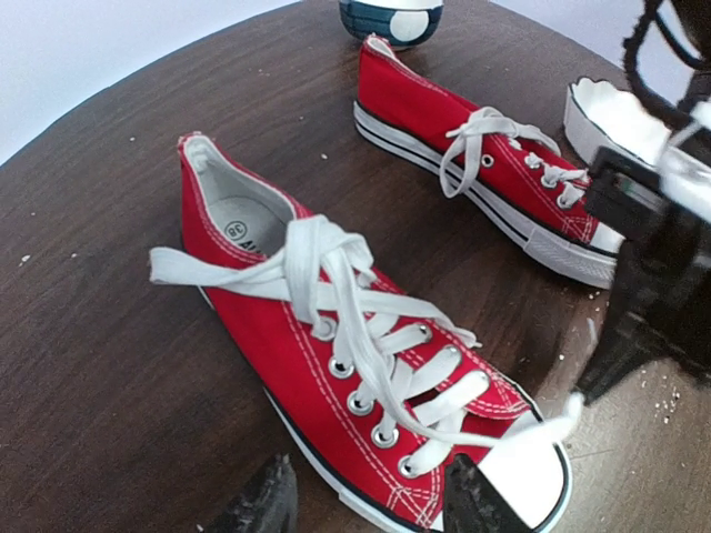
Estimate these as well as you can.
What's the left-right and up-down distance between where the gripper is pointing and the shoe located at [487, 158] (cm)? Roughly is fine. 7 centimetres to the right, 6 centimetres up
Tell me how far into the scene the shoe located at [487, 158] sits, measured from the camera. Answer in cm. Roughly is fine. ~22 centimetres
Lining up with the white scalloped bowl located at [606, 116] — what's the left/right and up/down move for the gripper (cm)? Roughly is fine. 24 centimetres to the right, 11 centimetres up
